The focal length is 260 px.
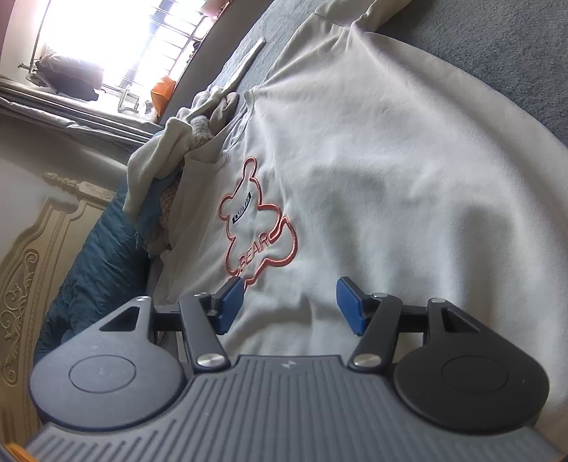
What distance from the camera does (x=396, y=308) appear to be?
0.09 m

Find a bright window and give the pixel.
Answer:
[116,38]

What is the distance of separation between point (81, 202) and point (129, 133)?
0.60 m

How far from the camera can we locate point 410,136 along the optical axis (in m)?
0.17

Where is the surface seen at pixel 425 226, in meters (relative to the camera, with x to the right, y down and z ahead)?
(0.078, 0.003, 0.138)

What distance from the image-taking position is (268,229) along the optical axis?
0.28 meters

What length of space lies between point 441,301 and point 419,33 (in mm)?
236

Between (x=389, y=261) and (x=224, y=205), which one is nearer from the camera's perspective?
(x=389, y=261)

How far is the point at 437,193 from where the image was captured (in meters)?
0.14

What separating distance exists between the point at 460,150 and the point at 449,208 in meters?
0.04

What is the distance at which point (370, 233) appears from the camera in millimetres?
171

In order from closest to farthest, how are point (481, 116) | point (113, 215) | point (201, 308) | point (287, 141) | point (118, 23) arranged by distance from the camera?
point (201, 308)
point (481, 116)
point (287, 141)
point (113, 215)
point (118, 23)

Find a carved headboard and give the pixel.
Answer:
(32, 266)

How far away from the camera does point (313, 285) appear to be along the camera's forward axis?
0.20 m

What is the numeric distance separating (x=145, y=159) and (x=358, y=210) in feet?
1.75

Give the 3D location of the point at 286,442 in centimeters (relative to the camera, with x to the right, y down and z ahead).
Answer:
(0.0, 3.9, 3.5)

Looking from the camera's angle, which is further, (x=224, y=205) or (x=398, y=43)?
(x=224, y=205)

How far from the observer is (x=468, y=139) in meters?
0.12

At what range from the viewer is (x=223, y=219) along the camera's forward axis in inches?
15.02
